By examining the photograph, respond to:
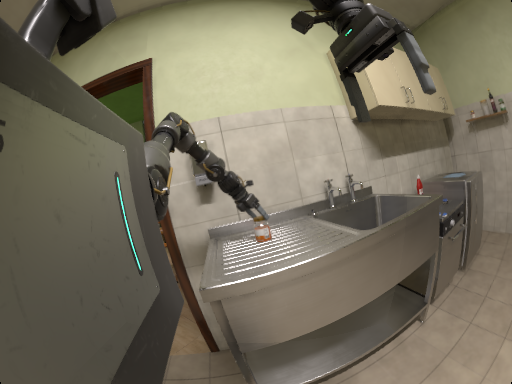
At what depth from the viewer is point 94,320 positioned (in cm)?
6.7

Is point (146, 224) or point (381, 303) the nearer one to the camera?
point (146, 224)

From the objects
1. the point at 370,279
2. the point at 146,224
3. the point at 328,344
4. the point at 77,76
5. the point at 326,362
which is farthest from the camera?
the point at 77,76

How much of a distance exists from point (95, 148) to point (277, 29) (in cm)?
167.9

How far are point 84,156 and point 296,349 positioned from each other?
3.989 ft

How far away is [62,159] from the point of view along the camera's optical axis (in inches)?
2.94

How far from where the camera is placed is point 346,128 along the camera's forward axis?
1.247 m

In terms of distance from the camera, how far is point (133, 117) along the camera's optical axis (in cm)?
457.0

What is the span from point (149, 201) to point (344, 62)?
1.094ft

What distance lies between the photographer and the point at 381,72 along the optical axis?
3.159 feet

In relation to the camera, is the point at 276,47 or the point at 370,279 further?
the point at 276,47

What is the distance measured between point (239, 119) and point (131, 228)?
3.495 ft

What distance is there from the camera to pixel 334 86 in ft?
4.055

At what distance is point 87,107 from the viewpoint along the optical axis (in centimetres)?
10.3

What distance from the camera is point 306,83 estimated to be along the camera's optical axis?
119.3 cm

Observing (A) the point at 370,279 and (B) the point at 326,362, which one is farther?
(B) the point at 326,362

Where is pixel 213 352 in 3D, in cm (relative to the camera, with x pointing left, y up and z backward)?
(31.9, -120.5, -106.4)

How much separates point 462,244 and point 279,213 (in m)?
1.708

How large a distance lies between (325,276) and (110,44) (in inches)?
82.10

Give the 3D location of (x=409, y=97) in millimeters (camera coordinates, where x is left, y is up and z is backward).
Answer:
(-1181, 727, -1016)

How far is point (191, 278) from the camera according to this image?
106.0cm

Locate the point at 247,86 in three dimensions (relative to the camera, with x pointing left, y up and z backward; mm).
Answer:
(55, 685, -1119)

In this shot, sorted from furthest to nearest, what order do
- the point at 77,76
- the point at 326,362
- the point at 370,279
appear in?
the point at 77,76 → the point at 326,362 → the point at 370,279
